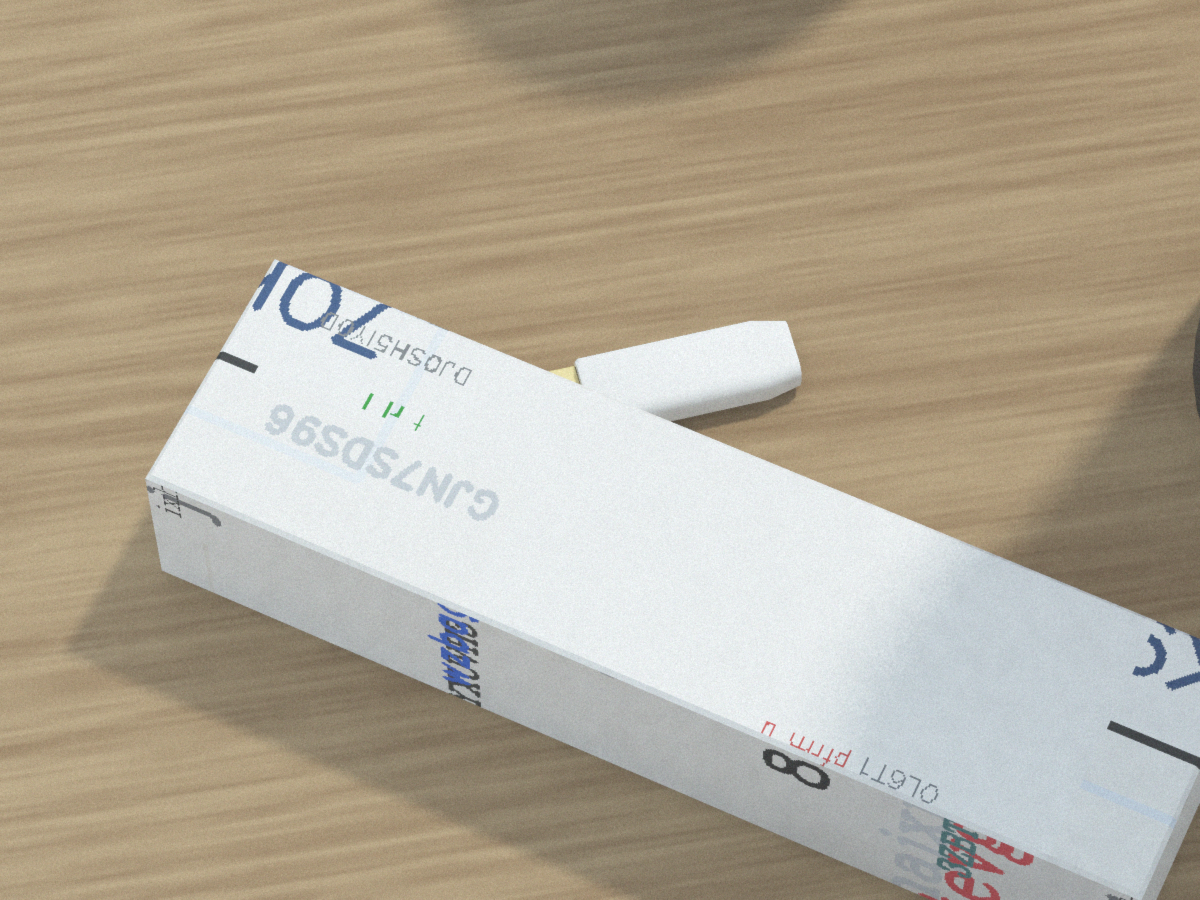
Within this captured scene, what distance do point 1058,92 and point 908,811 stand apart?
0.168 meters

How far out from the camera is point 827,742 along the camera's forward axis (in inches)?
29.70

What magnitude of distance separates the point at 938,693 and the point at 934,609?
1.6cm

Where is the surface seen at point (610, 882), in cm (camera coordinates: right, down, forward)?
(0.2, 7.4, 78.1)

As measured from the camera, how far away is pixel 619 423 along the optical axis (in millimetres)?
783

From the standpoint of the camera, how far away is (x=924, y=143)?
0.853m

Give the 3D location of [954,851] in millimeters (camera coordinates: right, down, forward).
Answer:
(59, 66, 758)

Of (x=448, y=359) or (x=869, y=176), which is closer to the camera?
(x=448, y=359)

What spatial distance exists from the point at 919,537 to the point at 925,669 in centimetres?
2.5

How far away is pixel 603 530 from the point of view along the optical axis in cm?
77.3

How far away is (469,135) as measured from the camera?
2.800 feet

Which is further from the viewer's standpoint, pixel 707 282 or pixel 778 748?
pixel 707 282

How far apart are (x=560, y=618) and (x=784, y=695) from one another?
1.56 inches

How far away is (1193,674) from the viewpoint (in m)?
0.760

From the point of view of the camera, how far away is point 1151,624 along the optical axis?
0.765 m

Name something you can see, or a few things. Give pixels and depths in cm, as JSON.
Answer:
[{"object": "plug", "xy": [696, 370], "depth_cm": 81.9}]

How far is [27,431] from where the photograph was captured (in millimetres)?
823
